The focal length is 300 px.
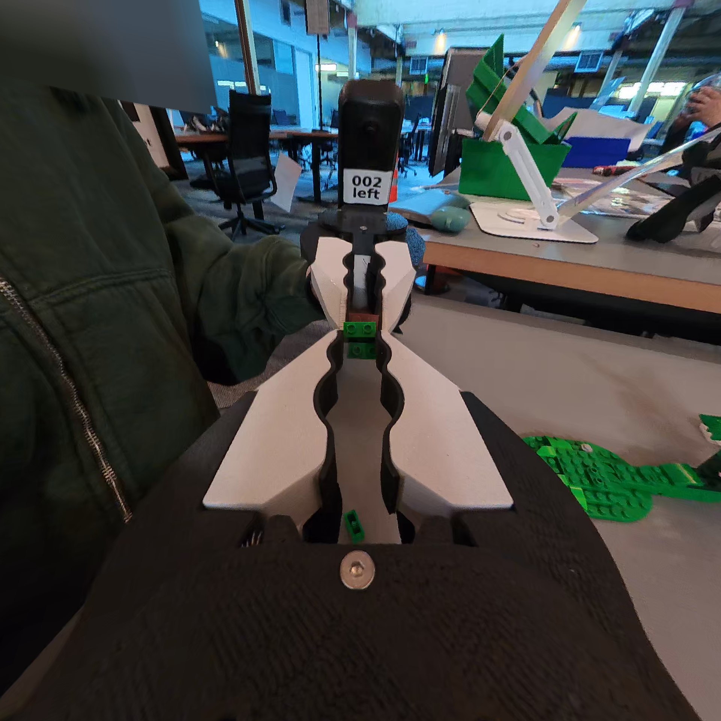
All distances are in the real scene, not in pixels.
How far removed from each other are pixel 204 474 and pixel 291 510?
0.022 m

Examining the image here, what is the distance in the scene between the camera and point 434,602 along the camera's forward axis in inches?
1.83

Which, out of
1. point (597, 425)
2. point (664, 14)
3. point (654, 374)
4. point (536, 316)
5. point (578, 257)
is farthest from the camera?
point (664, 14)

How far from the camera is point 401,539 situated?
0.197m

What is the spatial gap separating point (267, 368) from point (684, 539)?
1.272 feet

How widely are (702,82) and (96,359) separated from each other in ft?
6.440

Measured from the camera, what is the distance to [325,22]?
9.685 feet

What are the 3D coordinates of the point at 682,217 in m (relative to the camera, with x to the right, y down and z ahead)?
(0.445, -0.198, 0.418)

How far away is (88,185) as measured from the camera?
8.66 inches

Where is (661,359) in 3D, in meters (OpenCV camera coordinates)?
(0.350, -0.001, 0.352)

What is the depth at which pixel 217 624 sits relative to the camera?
44mm

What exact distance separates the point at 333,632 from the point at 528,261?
1.451ft

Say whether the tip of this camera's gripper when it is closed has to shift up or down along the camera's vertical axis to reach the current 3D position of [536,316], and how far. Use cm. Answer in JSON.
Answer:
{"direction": "up", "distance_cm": 5.4}

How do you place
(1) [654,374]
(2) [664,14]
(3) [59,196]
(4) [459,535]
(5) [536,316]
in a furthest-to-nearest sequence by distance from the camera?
(2) [664,14], (5) [536,316], (1) [654,374], (3) [59,196], (4) [459,535]

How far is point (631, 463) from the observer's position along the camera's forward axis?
243mm

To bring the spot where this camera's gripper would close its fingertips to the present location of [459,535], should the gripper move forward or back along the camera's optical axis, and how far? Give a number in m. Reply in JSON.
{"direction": "back", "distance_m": 0.091}

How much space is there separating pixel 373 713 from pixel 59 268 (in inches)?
10.51

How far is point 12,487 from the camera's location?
0.573 feet

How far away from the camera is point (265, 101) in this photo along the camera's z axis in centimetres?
214.8

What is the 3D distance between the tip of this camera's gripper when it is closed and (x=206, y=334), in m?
0.224

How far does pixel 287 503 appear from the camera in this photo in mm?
66

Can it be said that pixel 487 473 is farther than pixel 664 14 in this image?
No

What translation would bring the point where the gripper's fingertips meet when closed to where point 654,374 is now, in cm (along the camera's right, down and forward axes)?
(32.1, 2.9, 17.7)

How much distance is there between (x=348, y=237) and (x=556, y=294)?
333 mm

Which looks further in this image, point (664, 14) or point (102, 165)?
point (664, 14)

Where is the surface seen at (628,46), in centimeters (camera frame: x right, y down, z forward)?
(434.8, -510.5, 491.6)
